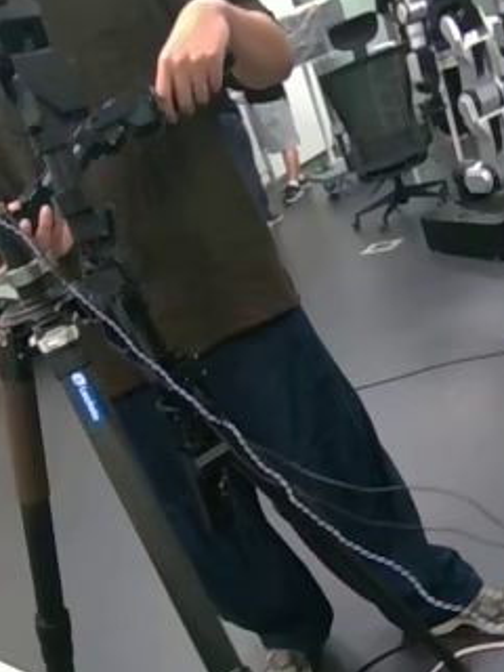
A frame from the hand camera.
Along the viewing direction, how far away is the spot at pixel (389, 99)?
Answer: That's 467.9 centimeters.
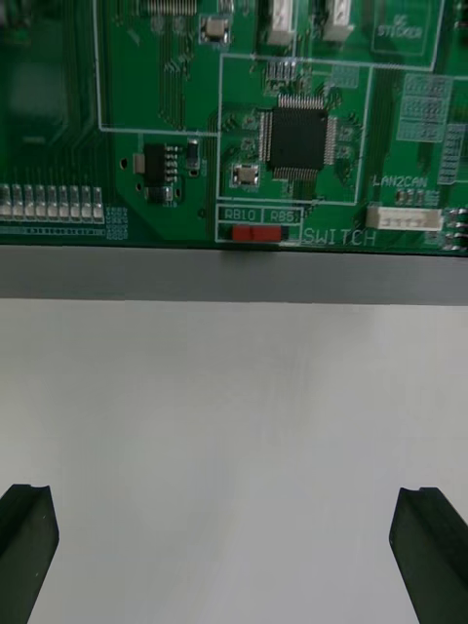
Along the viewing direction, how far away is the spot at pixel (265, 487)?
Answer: That's 26.2 centimeters.
